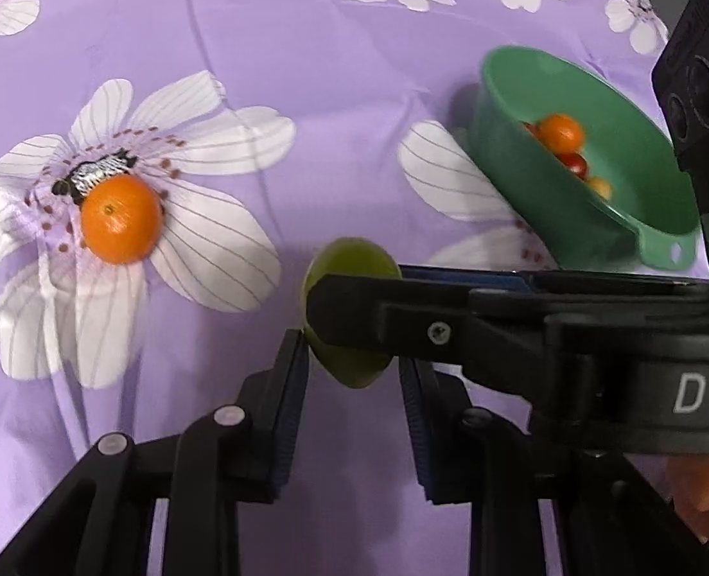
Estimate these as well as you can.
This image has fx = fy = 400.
[request] Say the depth of the spot at 83,148.
[reply] The spot at 83,148 sits about 19.9 cm away.
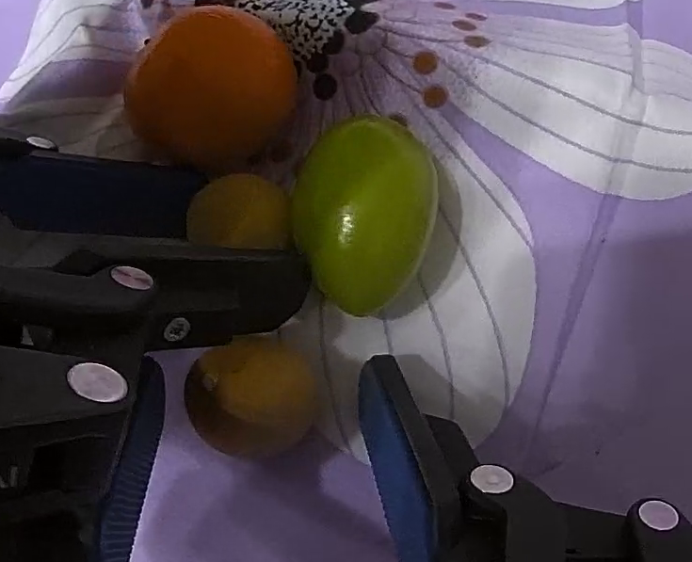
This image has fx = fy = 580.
[request] Say the depth of the spot at 550,438.
[reply] The spot at 550,438 sits about 12.1 cm away.
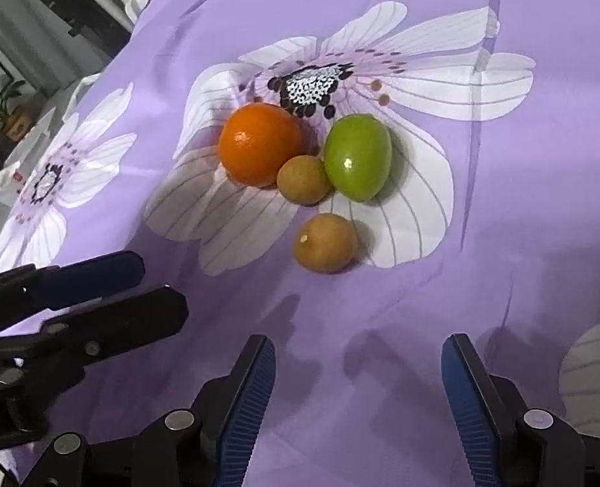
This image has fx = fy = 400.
[request] Say the depth of the spot at 79,125.
[reply] The spot at 79,125 sits about 39.3 cm away.
